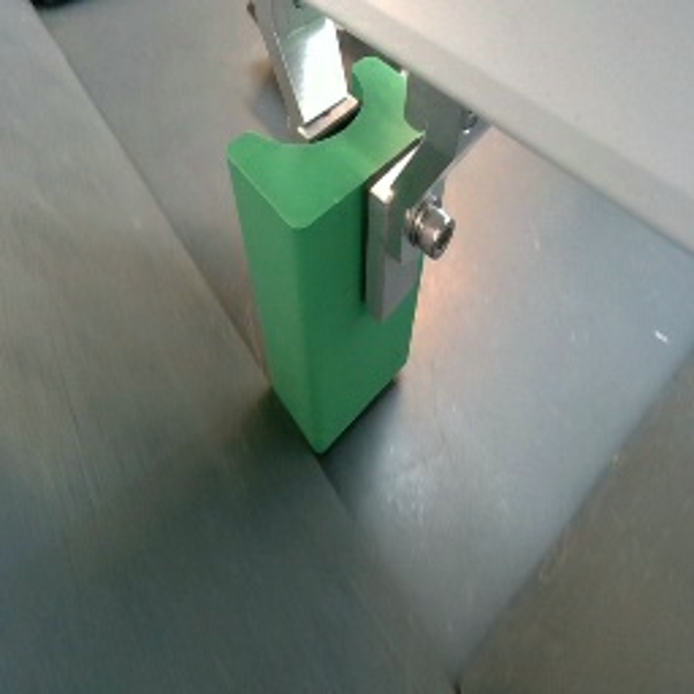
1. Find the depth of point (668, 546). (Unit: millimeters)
144 mm
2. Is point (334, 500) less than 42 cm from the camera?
Yes
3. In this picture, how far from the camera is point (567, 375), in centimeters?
21.5 cm
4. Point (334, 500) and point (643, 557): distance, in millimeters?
111 mm
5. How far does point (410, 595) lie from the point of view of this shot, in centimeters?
16.9 cm
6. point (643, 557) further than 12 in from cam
No
